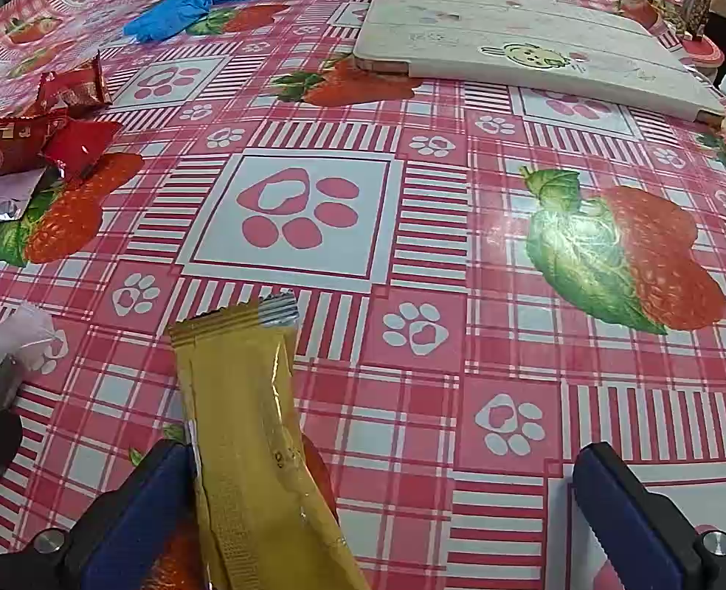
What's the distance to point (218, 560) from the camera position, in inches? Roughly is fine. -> Close to 3 inches.
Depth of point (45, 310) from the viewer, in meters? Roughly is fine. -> Estimated at 0.14 meters.
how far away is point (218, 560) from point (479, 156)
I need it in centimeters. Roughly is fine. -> About 17 centimeters.
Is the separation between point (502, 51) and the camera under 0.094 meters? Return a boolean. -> false
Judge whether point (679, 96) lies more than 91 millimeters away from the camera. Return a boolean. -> true
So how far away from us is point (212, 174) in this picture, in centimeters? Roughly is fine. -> It's roughly 18 centimeters from the lens.
